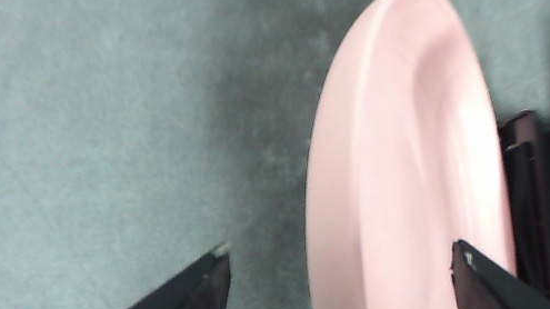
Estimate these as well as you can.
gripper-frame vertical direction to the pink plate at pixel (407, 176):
Down
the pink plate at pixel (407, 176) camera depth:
24.4 cm
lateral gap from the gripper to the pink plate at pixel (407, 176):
Right: 3.0 cm
